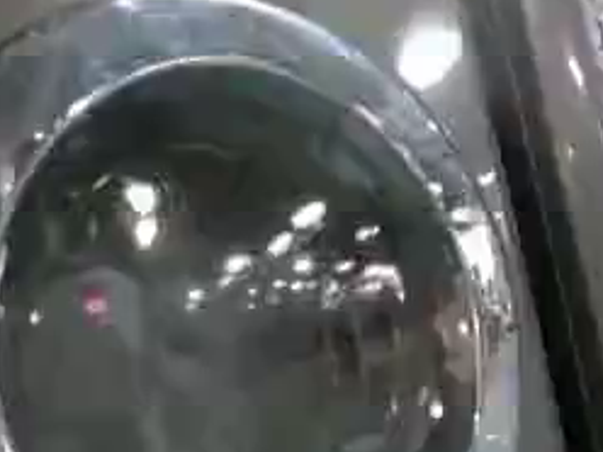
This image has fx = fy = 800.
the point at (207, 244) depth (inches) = 25.7
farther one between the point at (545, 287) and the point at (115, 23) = point at (545, 287)
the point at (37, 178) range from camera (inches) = 21.7
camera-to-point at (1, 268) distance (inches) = 20.0
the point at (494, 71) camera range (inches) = 34.7
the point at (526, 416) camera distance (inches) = 28.2
